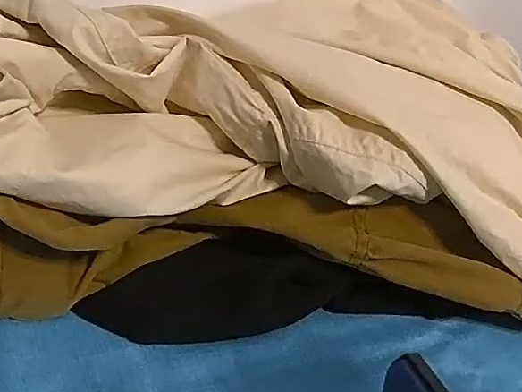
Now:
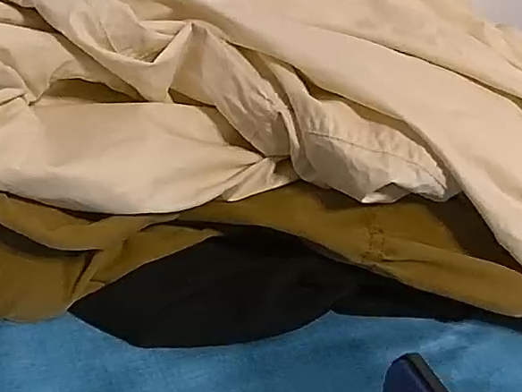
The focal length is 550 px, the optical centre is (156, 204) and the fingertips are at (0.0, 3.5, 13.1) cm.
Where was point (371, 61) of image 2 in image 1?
[356, 71]
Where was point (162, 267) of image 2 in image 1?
[160, 267]
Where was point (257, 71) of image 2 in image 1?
[248, 82]
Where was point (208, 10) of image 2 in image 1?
[202, 25]
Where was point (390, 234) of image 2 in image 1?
[375, 234]
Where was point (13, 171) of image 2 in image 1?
[21, 176]
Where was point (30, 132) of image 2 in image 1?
[36, 140]
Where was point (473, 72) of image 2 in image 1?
[454, 80]
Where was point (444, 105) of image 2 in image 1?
[426, 112]
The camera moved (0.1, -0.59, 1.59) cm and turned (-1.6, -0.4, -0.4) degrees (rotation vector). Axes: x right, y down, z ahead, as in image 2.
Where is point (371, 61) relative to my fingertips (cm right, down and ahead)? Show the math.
Same point in image 1: (356, 71)
Lens distortion: too large to triangulate
Estimated depth: about 25.8 cm
Right of the camera: about 10.9 cm
Down from the camera: about -7.3 cm
From the fingertips = (right, down, depth) - fingertips = (10.9, -7.3, 25.8) - (0.0, 3.5, 13.1) = (10.9, -10.8, 12.7) cm
Would closing now pinch that exact spot? no
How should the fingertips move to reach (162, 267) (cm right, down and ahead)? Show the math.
Same point in image 1: (160, 267)
Lens distortion: small
Corrected for the turn = (160, 267) rotated by (1.6, 0.4, 0.4) degrees = (163, 252)
Parallax in y = 252 - 267 = -15 px
Pixels from centre = 252 - 204 = 48 px
Depth = (focal length * move down - pixels from centre * move ahead) / parallax = (550 * (-0.59) - 48 * 1.59) / (-15) = (-324.5 - 76.32) / (-15) = -400.82 / (-15) = 26.7 cm
Right of the camera = (x - centre x) * depth / focal length = (162 - 156) * 26.7 / 550 = 0.3 cm
Down from the camera = (y - centre y) * depth / focal length = (267 - 204) * 26.7 / 550 = 3.1 cm
From the fingertips = (right, down, depth) - fingertips = (0.3, 3.1, 26.7) - (0.0, 3.5, 13.1) = (0.3, -0.4, 13.6) cm
Would closing now pinch that exact spot? no
